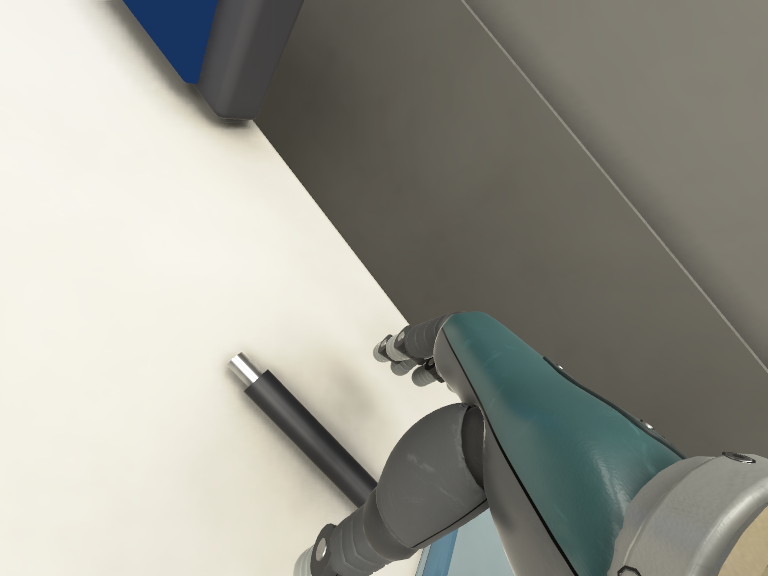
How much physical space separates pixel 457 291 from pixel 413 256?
121 mm

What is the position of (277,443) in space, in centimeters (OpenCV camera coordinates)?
(-7.0, 10.2, 20.8)

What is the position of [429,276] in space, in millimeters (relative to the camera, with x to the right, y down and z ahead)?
(99, -25, 692)

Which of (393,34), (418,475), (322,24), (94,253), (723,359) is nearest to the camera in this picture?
(418,475)

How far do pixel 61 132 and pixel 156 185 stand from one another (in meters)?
0.063

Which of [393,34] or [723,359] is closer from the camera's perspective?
[723,359]

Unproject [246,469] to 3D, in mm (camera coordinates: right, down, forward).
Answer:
(-83, 109, 191)

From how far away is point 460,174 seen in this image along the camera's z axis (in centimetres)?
57.9

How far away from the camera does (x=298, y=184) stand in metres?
0.352

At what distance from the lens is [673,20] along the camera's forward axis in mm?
433

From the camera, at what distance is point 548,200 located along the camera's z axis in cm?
52.0

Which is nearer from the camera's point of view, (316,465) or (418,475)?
(418,475)

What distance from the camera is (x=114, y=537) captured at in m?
0.147

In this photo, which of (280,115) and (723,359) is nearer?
(723,359)

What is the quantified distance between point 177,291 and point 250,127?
223 mm

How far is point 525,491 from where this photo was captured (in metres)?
0.067

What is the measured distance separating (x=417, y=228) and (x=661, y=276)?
409mm

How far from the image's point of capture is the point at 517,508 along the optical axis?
0.219 feet

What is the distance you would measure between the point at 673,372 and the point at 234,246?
665mm

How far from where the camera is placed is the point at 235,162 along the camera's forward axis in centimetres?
31.1

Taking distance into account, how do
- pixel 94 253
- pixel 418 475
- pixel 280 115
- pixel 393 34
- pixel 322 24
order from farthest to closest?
pixel 280 115 > pixel 322 24 > pixel 393 34 > pixel 94 253 > pixel 418 475

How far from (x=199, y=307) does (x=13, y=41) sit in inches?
9.69

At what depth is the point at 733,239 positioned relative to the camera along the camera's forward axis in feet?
1.572
